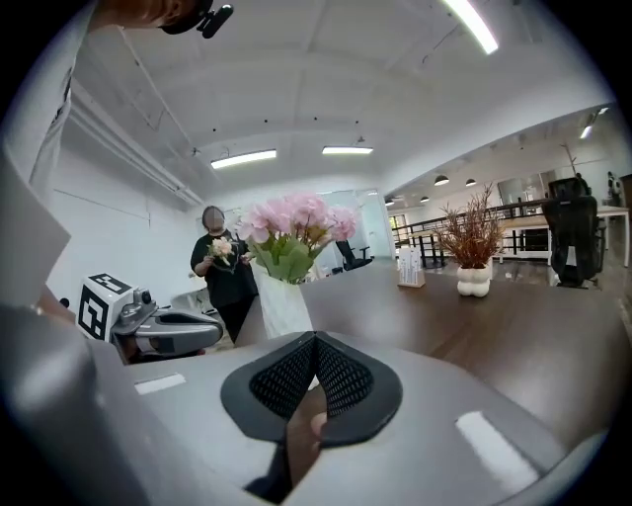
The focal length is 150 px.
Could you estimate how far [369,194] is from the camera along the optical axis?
4224 mm

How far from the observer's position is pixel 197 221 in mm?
3026

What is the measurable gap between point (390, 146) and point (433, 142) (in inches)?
54.09

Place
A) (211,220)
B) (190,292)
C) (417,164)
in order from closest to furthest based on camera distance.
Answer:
(211,220) → (190,292) → (417,164)

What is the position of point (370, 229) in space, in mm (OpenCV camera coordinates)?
(1621, -785, 4262)

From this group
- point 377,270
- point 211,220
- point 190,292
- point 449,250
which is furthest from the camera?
point 190,292

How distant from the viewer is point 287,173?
3605 mm

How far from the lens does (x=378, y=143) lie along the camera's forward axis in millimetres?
3465

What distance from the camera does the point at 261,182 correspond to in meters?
3.44

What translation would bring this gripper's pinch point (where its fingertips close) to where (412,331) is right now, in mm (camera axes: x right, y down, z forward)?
(215, 111, 165)

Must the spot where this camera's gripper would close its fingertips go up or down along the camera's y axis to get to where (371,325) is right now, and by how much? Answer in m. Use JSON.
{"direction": "down", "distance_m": 0.124}

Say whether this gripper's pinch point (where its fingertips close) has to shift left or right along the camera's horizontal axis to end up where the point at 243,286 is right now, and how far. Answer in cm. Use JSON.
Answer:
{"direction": "left", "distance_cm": 62.5}

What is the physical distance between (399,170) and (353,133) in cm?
158.4

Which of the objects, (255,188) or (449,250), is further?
(255,188)

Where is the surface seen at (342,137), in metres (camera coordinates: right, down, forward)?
(0.643, -2.961, 3.134)

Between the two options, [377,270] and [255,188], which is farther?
[255,188]

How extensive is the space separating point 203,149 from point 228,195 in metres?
1.21

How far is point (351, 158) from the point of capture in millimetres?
4042

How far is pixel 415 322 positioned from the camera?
0.30 metres

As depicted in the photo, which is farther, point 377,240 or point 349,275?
point 377,240

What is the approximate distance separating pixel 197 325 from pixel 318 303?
18.58 inches

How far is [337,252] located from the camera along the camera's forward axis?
3.92 meters

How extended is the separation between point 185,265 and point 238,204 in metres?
1.86

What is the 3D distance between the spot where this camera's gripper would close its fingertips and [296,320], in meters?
0.10

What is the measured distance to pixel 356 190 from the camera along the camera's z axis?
4.09m

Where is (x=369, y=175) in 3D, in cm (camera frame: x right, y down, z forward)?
(167.5, -253.6, 420.5)

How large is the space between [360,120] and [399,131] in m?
1.21
